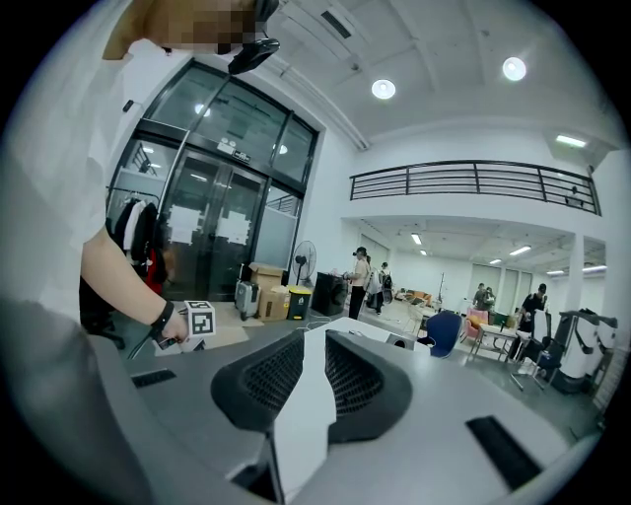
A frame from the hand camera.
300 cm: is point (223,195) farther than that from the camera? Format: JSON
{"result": false}
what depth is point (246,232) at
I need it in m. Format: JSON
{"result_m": 2.557}
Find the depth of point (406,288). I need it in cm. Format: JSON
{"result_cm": 582.3}
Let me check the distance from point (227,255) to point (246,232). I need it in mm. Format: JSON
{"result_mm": 551}
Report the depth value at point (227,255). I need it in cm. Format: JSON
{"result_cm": 237.0}
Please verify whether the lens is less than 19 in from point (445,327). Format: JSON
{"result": false}
